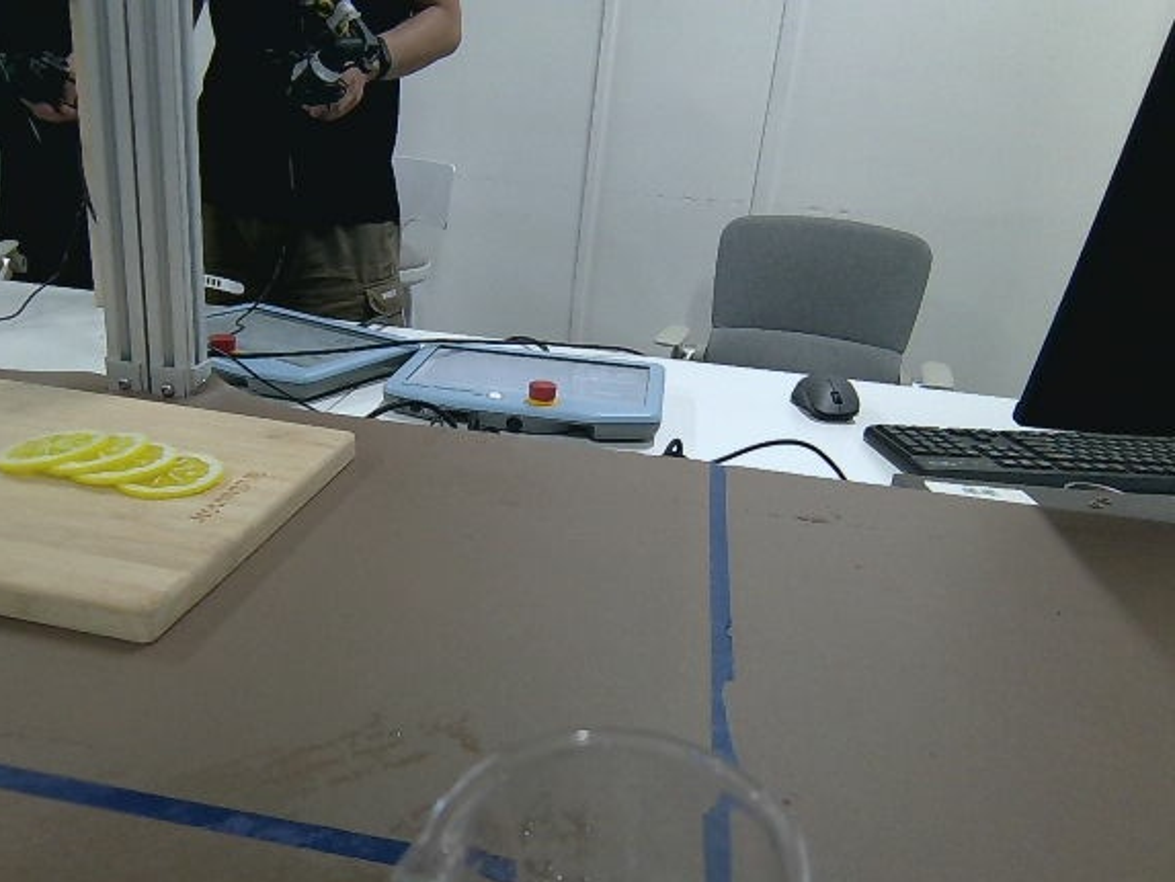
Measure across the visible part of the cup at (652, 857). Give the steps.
Physical span ~ 12.7 cm
Opposite edges: (402, 857), (806, 857)
Apparent span = 806 - 402 = 404 px
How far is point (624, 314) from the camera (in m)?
2.522
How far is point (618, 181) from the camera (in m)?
2.397
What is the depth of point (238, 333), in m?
1.133
